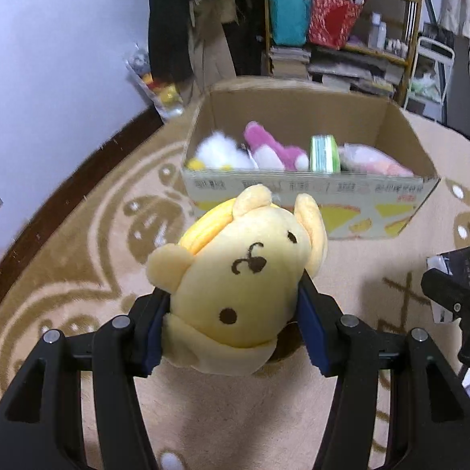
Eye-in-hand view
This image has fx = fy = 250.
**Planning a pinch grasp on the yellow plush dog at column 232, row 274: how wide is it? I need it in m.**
0.058 m

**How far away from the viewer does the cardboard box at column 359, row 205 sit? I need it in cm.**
Close to 21.4 cm.

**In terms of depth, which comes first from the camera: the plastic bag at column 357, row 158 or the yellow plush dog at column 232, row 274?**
Pretty sure it's the yellow plush dog.

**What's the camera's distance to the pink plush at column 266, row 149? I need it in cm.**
Close to 28.5 cm.

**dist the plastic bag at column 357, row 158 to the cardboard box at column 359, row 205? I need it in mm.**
Approximately 67 mm.

